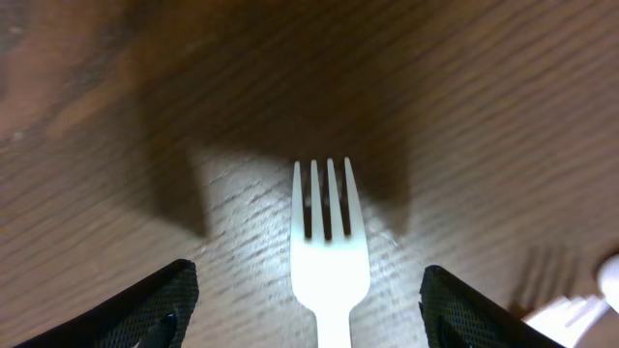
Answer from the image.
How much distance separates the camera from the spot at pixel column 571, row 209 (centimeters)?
10.6
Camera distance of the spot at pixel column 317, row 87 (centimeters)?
9.1
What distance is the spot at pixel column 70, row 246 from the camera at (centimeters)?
11.0
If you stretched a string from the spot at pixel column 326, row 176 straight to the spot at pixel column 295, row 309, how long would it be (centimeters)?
5.7
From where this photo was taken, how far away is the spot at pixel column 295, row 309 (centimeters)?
12.1
